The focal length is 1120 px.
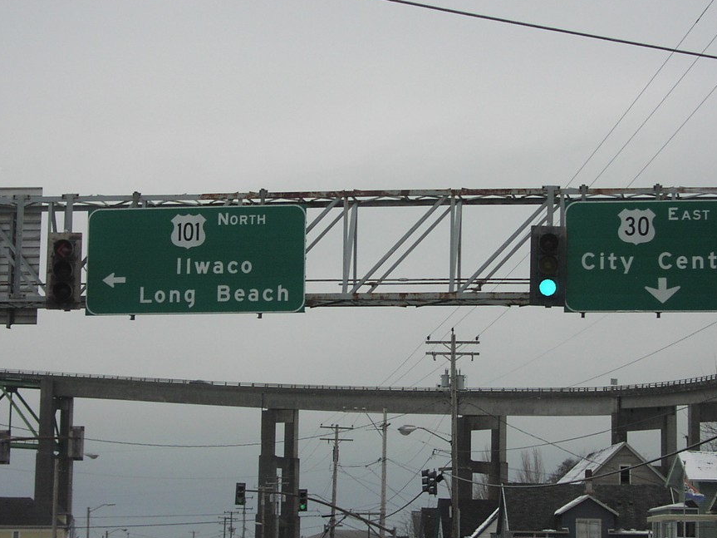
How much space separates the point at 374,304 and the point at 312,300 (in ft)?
3.80

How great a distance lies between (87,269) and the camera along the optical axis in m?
21.4

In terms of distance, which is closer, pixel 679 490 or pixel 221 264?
pixel 221 264

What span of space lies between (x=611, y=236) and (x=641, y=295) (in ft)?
3.99

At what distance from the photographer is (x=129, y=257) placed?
2123 cm

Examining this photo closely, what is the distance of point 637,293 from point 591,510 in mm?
48631

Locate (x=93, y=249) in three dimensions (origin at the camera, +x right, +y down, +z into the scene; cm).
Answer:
(-506, -38, 2146)

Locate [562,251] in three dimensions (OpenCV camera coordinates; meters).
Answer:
(3.63, -0.31, 19.90)

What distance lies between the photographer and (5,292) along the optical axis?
22922mm

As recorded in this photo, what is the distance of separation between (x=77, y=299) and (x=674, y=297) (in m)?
10.7

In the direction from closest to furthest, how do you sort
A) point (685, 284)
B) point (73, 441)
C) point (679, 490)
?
point (685, 284) < point (73, 441) < point (679, 490)

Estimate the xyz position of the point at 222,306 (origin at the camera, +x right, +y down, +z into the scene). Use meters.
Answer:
(-2.48, 0.68, 20.45)

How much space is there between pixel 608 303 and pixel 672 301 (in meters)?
1.12

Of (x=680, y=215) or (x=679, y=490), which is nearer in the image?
(x=680, y=215)

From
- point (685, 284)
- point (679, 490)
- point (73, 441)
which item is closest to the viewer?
point (685, 284)

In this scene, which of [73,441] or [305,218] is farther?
[73,441]

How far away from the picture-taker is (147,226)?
21.3m

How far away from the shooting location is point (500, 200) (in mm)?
21312

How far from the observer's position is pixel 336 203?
833 inches

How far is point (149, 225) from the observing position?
69.9 ft

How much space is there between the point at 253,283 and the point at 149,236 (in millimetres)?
2312

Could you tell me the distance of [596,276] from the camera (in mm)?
19884

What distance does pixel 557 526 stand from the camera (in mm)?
65786
